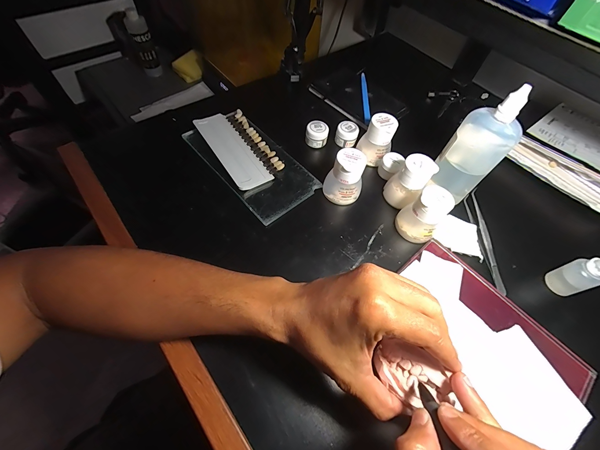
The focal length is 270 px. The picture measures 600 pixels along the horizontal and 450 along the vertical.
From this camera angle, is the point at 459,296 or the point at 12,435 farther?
the point at 12,435

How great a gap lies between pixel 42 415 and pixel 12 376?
156 millimetres

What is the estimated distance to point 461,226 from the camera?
0.35 m

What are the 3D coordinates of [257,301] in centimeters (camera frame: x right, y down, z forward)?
(-3.4, 6.2, 21.8)

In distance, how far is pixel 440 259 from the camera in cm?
32.2

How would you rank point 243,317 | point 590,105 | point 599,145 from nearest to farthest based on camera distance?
point 243,317
point 599,145
point 590,105

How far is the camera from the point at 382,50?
618 mm

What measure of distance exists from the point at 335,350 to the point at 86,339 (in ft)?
3.39

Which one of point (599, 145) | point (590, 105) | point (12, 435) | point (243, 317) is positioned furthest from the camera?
point (12, 435)

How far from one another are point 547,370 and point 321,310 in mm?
240

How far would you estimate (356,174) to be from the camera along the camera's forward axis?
1.098 feet

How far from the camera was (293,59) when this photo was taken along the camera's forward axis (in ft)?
1.63

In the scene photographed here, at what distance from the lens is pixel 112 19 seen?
801 mm

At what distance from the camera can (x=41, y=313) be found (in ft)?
0.73

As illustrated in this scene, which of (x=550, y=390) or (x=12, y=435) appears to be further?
(x=12, y=435)

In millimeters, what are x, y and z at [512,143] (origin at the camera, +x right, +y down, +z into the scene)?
(226, -87, 288)

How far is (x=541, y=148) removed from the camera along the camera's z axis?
1.336 feet

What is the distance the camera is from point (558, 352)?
0.935 ft

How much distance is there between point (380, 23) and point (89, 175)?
0.66 metres

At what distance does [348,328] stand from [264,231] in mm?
179

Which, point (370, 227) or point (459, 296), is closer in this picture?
point (459, 296)

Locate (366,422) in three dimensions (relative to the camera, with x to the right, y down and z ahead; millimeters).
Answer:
(59, 176, 242)

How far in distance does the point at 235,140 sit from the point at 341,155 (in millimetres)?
167
